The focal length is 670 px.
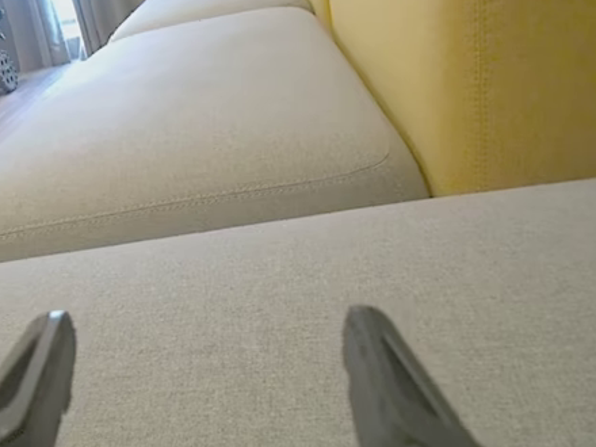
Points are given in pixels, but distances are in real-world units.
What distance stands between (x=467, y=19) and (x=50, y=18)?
3663mm

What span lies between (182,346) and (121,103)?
2.234 ft

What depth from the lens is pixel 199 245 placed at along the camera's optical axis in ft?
1.525

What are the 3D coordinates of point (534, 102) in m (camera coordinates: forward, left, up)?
(0.603, -0.196, 0.100)

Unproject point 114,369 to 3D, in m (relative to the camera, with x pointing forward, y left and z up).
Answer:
(0.324, 0.093, -0.074)

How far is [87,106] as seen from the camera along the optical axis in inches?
38.25

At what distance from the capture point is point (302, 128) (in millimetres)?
754

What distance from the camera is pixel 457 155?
661 mm

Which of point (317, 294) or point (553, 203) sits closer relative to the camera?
point (317, 294)

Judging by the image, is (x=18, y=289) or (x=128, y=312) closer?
(x=128, y=312)

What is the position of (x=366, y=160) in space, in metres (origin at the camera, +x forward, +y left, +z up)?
(0.705, -0.067, 0.063)

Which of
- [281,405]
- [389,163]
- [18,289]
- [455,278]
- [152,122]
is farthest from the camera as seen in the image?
[152,122]

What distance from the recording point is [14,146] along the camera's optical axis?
871 millimetres

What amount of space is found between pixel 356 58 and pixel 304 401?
0.934m

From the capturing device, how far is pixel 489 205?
47.1 centimetres

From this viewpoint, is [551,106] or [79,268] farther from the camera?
[551,106]

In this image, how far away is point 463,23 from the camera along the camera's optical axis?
1.961 ft

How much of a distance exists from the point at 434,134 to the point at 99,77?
0.710 meters

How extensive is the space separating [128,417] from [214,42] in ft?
3.597

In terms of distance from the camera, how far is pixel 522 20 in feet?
1.890

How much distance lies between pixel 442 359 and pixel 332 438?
0.068m

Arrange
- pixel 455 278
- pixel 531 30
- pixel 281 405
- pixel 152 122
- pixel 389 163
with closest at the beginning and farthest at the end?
pixel 281 405
pixel 455 278
pixel 531 30
pixel 389 163
pixel 152 122

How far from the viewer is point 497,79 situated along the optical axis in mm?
603
